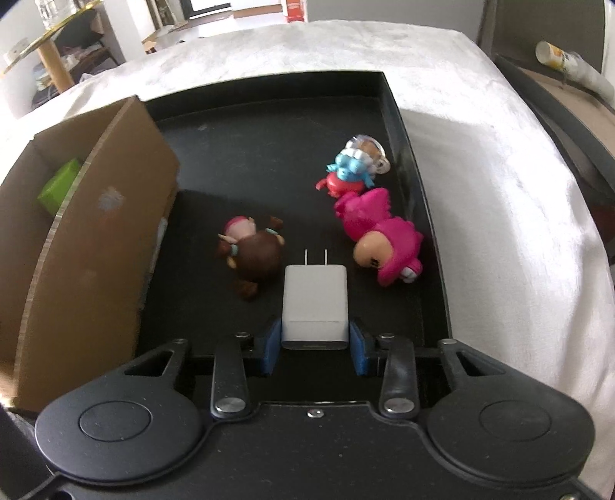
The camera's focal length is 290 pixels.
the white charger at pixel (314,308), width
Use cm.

3.0 cm

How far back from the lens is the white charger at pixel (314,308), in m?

0.131 m

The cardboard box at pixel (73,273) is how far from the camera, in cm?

10.4 cm

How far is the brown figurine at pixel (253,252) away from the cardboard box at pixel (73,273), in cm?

10.5 cm

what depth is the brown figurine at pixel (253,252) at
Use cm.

16.7 cm

